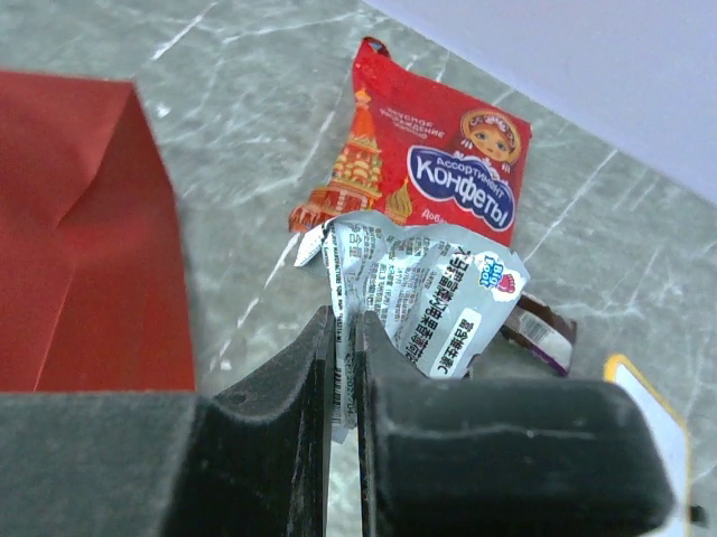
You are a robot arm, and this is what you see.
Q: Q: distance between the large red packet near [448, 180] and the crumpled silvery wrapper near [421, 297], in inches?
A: Around 10.0 in.
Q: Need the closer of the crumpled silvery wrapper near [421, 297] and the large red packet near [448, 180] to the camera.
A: The crumpled silvery wrapper is in front.
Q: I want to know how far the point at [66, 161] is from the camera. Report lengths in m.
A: Depth: 0.255 m.
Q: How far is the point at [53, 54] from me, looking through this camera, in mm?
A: It's about 428 mm away.
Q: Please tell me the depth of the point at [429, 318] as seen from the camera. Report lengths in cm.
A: The camera is 15.7 cm from the point at [429, 318].
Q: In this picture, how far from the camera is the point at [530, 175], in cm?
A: Looks like 50.4 cm.
